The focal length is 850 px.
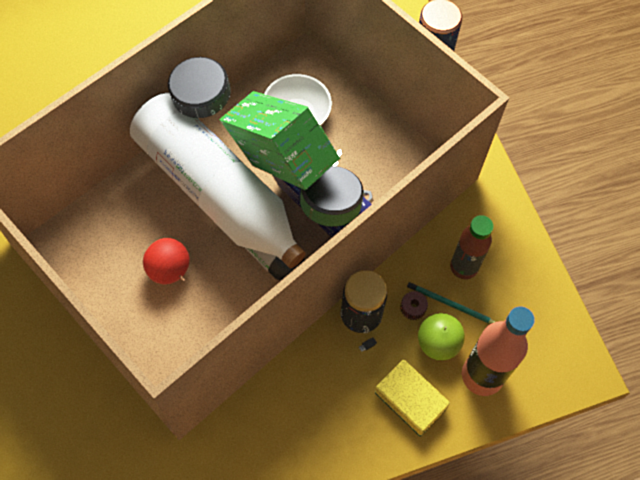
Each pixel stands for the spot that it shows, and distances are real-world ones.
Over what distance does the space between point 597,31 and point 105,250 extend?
1639mm

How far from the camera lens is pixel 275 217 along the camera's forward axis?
1147 mm

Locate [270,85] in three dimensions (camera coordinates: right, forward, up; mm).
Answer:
(-79, 1352, 246)

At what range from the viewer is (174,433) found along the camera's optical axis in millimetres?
1116

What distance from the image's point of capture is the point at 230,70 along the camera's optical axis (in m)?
1.357

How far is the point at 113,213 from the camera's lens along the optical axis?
1.289 meters

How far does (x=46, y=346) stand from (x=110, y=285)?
0.403ft

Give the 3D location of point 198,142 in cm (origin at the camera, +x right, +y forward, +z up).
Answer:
(-16.9, 118.0, 13.5)

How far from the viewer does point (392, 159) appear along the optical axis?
134.0 centimetres

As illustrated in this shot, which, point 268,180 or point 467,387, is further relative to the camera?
point 268,180

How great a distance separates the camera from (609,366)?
1206 mm

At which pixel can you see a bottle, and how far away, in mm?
[215,179], 1157 mm

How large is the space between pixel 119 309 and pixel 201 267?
0.433 ft

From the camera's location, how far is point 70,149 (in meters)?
1.198

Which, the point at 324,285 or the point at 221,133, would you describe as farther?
the point at 221,133

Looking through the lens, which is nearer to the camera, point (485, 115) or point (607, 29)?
point (485, 115)

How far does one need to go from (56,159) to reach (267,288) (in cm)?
34.9

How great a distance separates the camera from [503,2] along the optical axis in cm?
237.8
